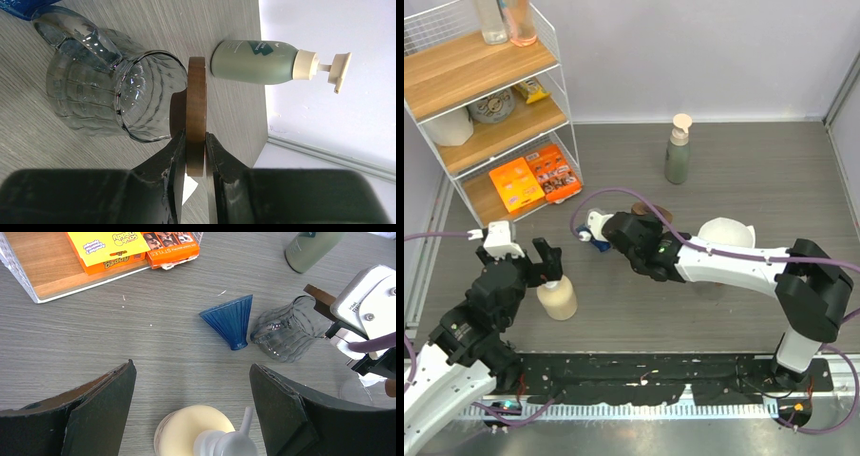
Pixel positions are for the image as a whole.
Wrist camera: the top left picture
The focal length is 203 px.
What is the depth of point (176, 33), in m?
0.292
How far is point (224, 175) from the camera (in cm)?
6.9
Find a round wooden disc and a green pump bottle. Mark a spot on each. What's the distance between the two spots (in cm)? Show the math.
Round wooden disc: pixel (196, 107), depth ~ 12.8 cm
Green pump bottle: pixel (254, 60), depth ~ 32.2 cm
Difference across the image ~ 12.0 cm
Depth difference = 32.2 - 12.8 = 19.4 cm
Total distance = sqrt(difference across the image**2 + depth difference**2) = sqrt(12.0**2 + 19.4**2) = 22.8 cm
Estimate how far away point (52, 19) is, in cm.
12.9
